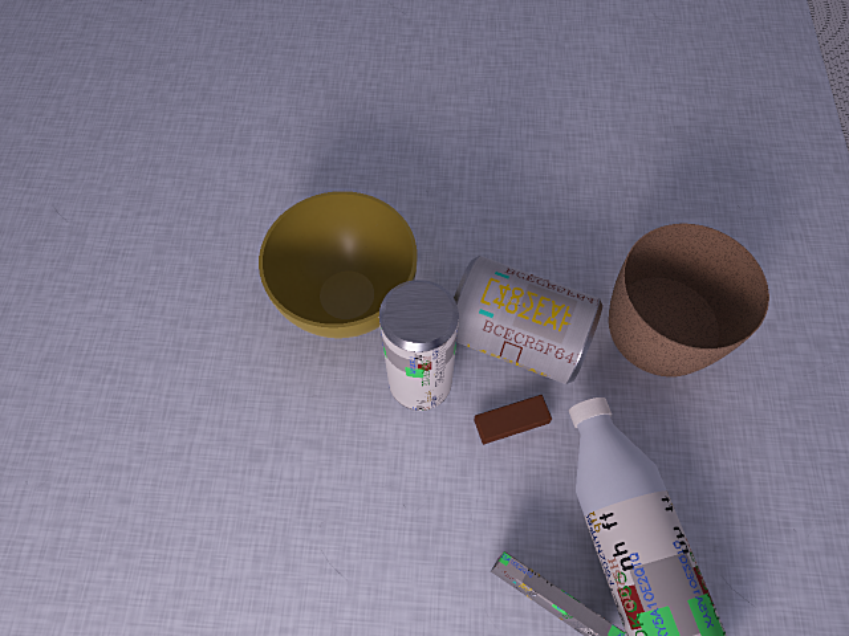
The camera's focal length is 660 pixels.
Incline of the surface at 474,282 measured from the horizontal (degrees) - 5°
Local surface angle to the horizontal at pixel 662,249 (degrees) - 85°
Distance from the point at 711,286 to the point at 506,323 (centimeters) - 20.0 cm
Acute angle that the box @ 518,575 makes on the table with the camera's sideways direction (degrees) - 33°
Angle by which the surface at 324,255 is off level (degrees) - 46°
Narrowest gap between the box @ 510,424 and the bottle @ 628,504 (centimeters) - 1.5 cm
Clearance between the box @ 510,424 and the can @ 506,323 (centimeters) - 1.5 cm
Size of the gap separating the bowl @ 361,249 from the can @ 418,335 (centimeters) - 1.5 cm
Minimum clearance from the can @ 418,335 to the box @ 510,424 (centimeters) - 2.8 cm
